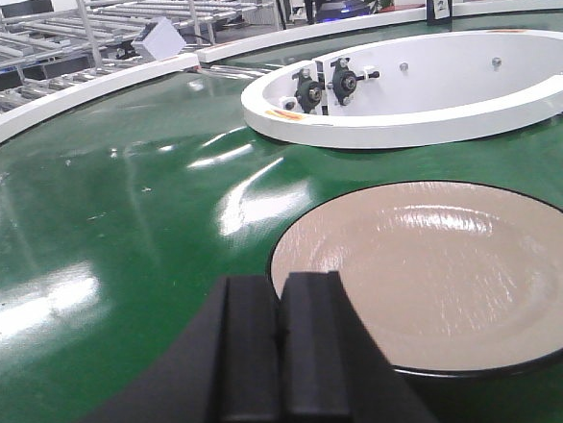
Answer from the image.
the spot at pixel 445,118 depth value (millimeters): 571
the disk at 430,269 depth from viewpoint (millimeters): 340
